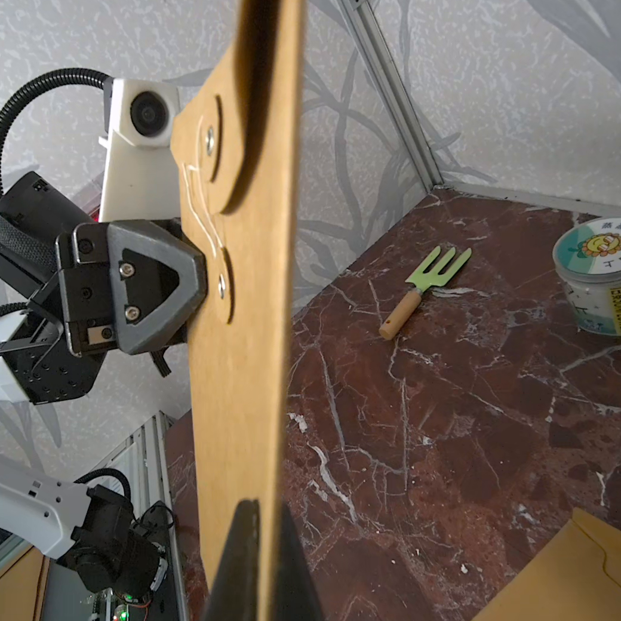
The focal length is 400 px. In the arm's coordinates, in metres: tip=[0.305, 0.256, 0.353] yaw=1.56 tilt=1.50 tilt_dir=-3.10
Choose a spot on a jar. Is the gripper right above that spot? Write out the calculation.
Jar: at (610, 276)
Spot straight below the gripper: below the image
Offset right in the image: about 0.217 m
Offset up in the image: about 0.272 m
Image right, in the arm's axes = (cos(yaw), sin(yaw)) = (cos(1.56), sin(1.56)) = (0.011, 1.000)
Image up, in the arm's axes = (-sin(yaw), cos(yaw)) = (-1.000, 0.011)
Move = offset right * image right + offset up * image up = 0.217 * (0.011, 1.000) + 0.272 * (-1.000, 0.011) = (-0.270, 0.220) m
Goal = tip + move = (0.305, 0.256) + (-0.270, 0.220) = (0.035, 0.476) m
Distance to move = sqrt((-0.270)^2 + 0.220^2) = 0.348 m
Lined up (within 0.02 m)? 0.348 >= 0.02, so no
